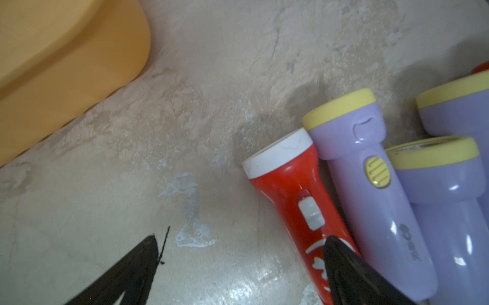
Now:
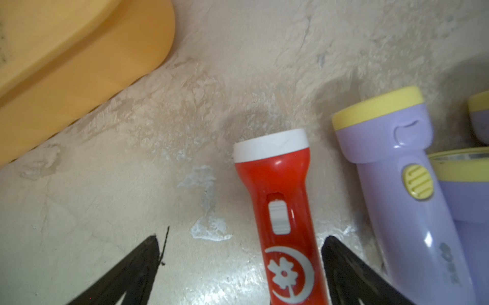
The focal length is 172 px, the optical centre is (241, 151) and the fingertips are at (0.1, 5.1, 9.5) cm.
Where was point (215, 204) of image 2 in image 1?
[199, 210]
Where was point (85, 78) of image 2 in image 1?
[57, 92]
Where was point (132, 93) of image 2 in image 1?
[109, 105]
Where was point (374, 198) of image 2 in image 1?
[343, 190]
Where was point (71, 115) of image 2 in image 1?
[42, 131]
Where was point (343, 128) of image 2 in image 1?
[312, 128]
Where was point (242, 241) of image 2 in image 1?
[227, 244]
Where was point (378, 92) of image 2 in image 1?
[341, 94]
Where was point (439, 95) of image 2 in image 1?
[393, 96]
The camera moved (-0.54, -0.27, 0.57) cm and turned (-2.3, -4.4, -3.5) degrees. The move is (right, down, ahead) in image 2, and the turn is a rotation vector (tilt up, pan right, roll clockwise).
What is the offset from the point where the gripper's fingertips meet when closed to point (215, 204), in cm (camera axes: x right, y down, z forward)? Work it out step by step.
Same point in image 1: (199, 210)
Lens distortion: small
Corrected for the turn = (199, 210) rotated by (2.3, 4.4, 3.5) degrees = (210, 199)
Shift in x = 210 - 215 = -5 px, too small to triangulate
Estimated depth ≈ 14.1 cm
Right of the camera ≈ -2.1 cm
Down from the camera ≈ 4.1 cm
From the fingertips = (right, down, depth) - fingertips = (-2.1, 4.1, 14.1) - (0.1, 5.1, 9.5) = (-2.2, -1.0, 4.6) cm
Between the fingers? no
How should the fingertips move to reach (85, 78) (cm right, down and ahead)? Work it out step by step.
Same point in image 1: (57, 92)
Lens distortion: small
Corrected for the turn = (57, 92) rotated by (2.3, 4.4, 3.5) degrees = (85, 79)
Shift in y = 79 - 78 = 1 px, too small to triangulate
Estimated depth ≈ 11.6 cm
Right of the camera ≈ -10.6 cm
Down from the camera ≈ -4.6 cm
From the fingertips = (right, down, depth) - fingertips = (-10.6, -4.6, 11.6) - (0.1, 5.1, 9.5) = (-10.7, -9.7, 2.1) cm
Between the fingers? no
